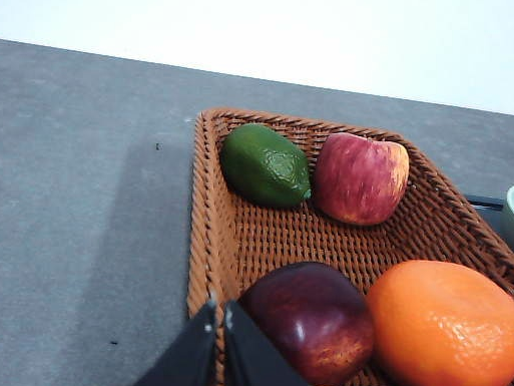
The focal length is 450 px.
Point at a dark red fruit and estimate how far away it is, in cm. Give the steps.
Pixel: (312, 319)
Endpoints: (274, 269), (359, 368)
Size in pixels = √((359 − 274)² + (368 − 269)²) = 130 px
Real size ≈ 5.8 cm
Depth = focal length × real size / size in pixels = 450 × 5.8 / 130 = 20.1 cm
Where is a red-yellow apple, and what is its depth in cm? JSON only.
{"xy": [361, 176], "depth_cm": 33.4}
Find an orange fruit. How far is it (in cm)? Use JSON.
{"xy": [444, 325], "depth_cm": 21.1}
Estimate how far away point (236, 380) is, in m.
0.09
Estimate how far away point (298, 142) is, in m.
0.40
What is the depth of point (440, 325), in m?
0.21
